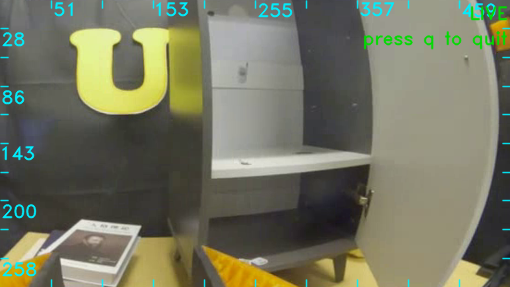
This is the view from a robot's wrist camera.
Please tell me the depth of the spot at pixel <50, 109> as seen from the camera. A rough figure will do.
I'd say 75 centimetres.
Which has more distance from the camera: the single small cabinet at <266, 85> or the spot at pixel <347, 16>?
The single small cabinet at <266, 85> is more distant.
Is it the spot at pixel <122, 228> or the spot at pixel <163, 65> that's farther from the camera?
Looks like the spot at pixel <163, 65>.
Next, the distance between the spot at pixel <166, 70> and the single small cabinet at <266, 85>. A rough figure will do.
That's roughly 34 centimetres.
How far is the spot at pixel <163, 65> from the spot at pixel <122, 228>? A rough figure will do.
59 centimetres or so.
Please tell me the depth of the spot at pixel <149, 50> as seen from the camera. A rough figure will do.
Depth: 89 centimetres.
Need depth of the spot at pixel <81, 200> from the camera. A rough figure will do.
I'd estimate 83 centimetres.
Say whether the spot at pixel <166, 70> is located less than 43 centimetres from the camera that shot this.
no
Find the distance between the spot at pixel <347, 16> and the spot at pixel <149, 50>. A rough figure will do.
Around 64 centimetres.
